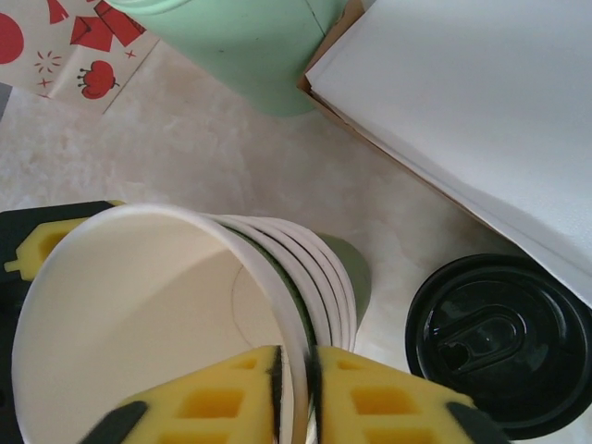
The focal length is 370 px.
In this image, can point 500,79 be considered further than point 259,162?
No

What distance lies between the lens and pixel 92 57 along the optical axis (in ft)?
0.977

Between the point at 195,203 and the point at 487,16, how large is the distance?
0.775ft

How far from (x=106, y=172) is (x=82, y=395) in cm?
26.7

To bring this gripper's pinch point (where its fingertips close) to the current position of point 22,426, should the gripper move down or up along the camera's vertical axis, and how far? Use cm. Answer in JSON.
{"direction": "down", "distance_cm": 2.5}

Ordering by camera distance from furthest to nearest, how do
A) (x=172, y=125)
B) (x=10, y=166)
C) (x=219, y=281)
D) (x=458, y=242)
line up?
1. (x=10, y=166)
2. (x=172, y=125)
3. (x=458, y=242)
4. (x=219, y=281)

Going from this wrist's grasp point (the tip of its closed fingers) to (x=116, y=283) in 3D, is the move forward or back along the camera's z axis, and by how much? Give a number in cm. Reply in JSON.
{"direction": "forward", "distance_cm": 3.6}

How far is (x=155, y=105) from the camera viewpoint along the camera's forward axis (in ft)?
1.065

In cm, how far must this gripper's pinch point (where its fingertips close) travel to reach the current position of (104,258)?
7.4

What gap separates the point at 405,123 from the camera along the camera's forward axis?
0.644 ft

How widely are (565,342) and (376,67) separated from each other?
0.177m

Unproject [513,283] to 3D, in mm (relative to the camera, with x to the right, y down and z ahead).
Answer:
(118, 31, 195)

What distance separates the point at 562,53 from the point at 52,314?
0.243 metres

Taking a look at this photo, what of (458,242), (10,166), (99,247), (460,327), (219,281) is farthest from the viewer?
(10,166)

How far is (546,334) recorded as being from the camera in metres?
0.192

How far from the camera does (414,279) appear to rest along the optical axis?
238 mm

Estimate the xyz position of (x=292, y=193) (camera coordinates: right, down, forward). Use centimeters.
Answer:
(-0.3, -2.4, 27.3)

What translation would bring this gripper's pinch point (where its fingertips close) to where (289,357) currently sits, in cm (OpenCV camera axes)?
(-0.2, -0.7, -1.4)

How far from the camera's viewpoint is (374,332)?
0.809 feet

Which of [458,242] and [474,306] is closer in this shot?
[474,306]

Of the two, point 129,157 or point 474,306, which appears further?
point 129,157

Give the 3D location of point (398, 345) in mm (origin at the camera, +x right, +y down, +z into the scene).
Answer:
(68, 79, 241)

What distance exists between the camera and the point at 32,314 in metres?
0.110

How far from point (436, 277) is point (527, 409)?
0.076 m

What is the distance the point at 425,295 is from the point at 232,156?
0.180 m

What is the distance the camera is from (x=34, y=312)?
11.0 centimetres

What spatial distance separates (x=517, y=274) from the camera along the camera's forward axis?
0.610ft
